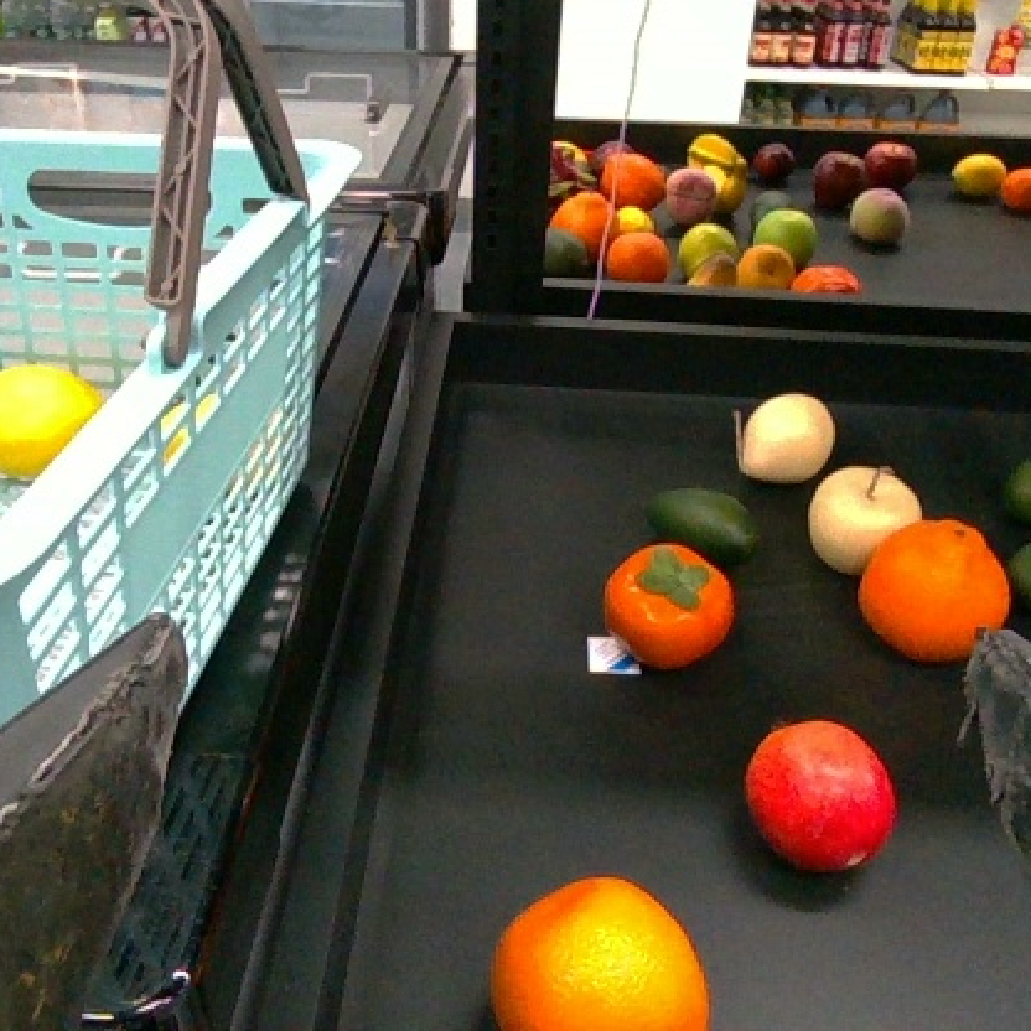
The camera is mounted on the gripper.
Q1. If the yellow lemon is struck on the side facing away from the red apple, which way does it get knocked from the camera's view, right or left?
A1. Right.

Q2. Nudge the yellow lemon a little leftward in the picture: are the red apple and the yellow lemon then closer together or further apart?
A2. Further apart.

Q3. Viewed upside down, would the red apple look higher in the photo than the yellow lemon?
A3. Yes.

